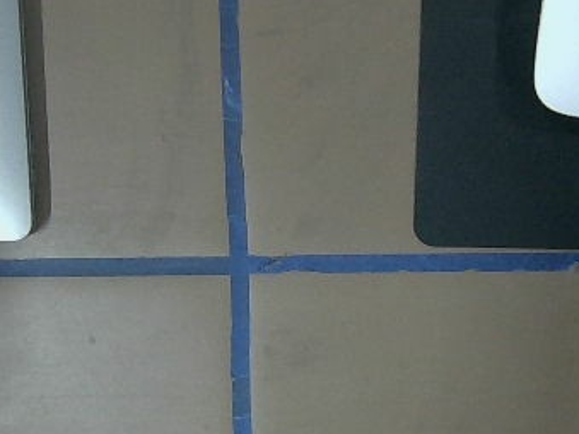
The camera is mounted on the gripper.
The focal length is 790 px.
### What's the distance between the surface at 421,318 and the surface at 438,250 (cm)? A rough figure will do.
4

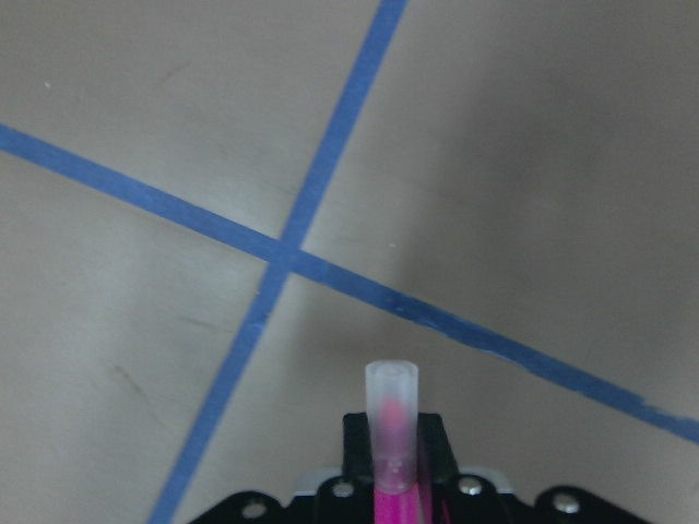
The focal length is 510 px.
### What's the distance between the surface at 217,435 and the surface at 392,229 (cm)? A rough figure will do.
12

